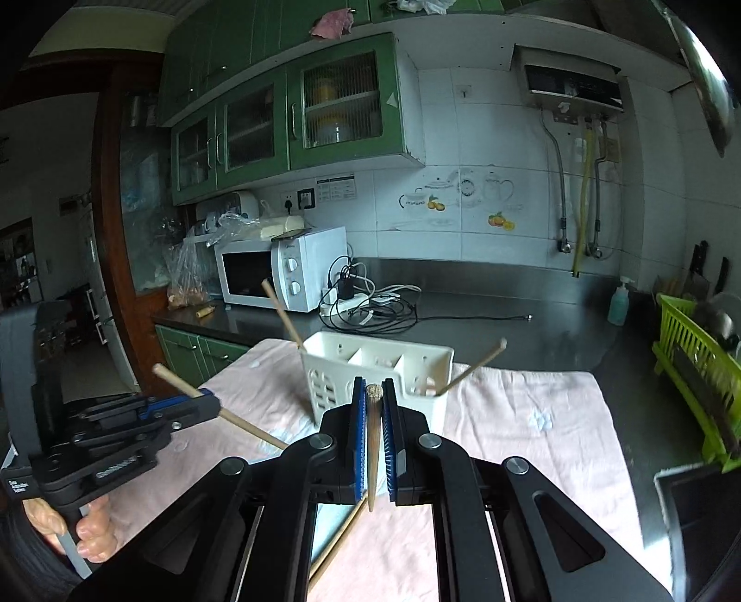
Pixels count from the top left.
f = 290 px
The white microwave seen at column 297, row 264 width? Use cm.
23.8 cm.
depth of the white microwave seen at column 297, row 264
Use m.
0.842 m.
